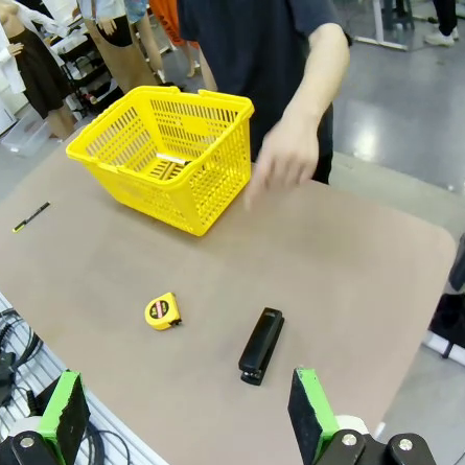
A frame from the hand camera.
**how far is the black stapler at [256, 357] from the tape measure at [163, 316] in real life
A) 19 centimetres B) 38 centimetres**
A

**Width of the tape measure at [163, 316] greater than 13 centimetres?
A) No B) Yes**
A

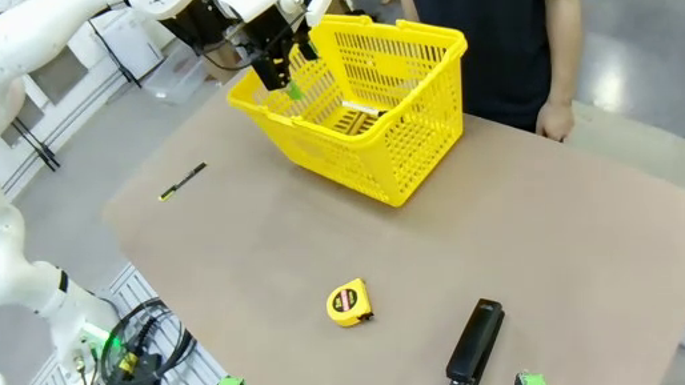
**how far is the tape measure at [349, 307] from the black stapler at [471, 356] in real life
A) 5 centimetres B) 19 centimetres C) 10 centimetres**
B

